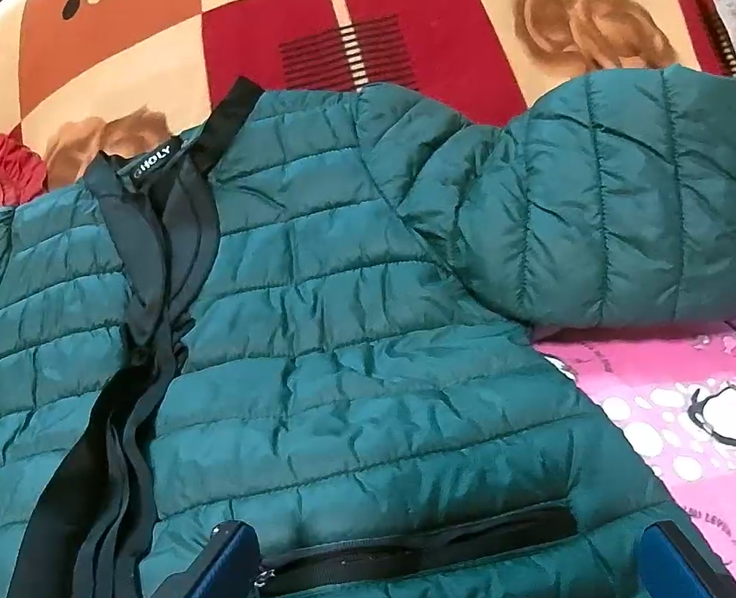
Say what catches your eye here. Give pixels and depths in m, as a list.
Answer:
- dark green quilted jacket (366, 354): 0.238 m

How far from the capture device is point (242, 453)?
0.175 metres

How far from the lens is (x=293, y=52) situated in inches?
15.15

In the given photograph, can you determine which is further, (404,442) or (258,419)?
(258,419)

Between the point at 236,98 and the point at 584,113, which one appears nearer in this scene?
the point at 584,113

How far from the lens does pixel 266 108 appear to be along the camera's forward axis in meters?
0.340

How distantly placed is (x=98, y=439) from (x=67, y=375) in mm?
90

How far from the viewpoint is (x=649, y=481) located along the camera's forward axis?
131 millimetres

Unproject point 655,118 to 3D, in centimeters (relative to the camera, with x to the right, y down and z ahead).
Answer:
(15.8, -11.6, 21.0)

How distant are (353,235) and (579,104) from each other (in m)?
0.166

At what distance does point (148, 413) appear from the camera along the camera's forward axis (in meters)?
0.212

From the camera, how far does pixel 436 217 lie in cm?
27.8

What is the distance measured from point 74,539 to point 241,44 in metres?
0.424

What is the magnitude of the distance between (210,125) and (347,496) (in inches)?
12.09

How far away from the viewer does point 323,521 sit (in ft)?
0.463

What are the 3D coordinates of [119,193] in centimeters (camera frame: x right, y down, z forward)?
(-20.4, -9.5, 32.3)

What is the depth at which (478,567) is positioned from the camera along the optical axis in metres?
0.116

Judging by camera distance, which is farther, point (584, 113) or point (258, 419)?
point (584, 113)
